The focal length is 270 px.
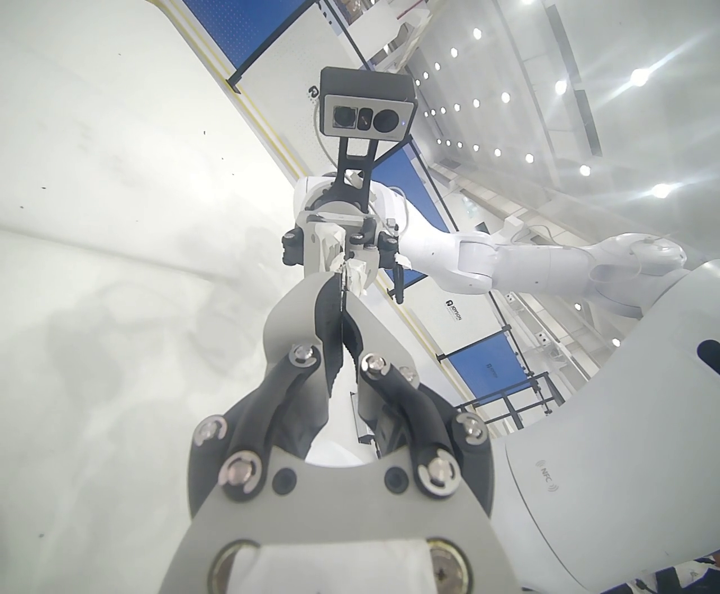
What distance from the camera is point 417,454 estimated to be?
2.46 inches

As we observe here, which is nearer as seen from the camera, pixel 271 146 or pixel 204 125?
pixel 204 125

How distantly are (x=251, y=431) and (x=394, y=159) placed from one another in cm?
325.4

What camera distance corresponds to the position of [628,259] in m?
0.393

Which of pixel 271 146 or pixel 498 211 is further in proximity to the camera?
pixel 498 211

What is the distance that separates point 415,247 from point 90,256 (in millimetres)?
350

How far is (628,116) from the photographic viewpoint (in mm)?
3133

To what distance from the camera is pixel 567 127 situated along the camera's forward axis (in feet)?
13.391

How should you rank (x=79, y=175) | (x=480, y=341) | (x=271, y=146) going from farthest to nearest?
1. (x=480, y=341)
2. (x=271, y=146)
3. (x=79, y=175)

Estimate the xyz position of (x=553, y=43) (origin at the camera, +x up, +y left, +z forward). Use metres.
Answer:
(3.537, -2.849, 3.375)

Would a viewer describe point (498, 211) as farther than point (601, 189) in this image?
Yes

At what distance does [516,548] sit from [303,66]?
10.899 feet

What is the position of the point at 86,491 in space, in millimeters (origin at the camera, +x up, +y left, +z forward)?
(-105, 141, 130)

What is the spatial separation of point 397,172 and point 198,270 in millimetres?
3080

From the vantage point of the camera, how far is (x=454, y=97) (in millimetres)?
5795

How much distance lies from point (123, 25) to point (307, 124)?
9.054 ft

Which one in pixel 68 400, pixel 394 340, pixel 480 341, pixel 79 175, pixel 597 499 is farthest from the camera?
pixel 480 341

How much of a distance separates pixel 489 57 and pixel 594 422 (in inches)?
253.61

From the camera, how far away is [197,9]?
86.79 inches

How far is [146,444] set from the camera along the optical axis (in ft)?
0.545

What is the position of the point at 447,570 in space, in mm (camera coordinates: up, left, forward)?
(-53, -19, 48)

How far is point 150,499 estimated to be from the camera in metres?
0.153

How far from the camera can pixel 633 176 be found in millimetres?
3581
